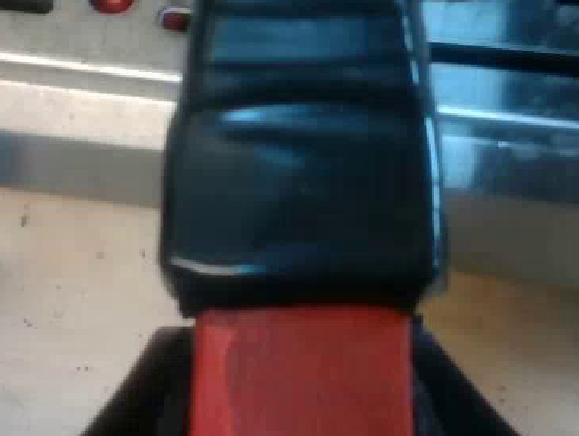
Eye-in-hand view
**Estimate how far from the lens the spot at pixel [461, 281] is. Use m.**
That's 0.246 m.

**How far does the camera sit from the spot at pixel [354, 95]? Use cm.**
The camera is 9.4 cm from the spot at pixel [354, 95].

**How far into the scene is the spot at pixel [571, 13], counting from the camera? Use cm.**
Close to 19.7 cm.

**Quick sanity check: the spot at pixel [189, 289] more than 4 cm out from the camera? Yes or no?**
Yes

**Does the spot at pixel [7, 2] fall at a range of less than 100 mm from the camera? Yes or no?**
No

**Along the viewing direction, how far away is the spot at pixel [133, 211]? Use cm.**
Looks like 25.6 cm.

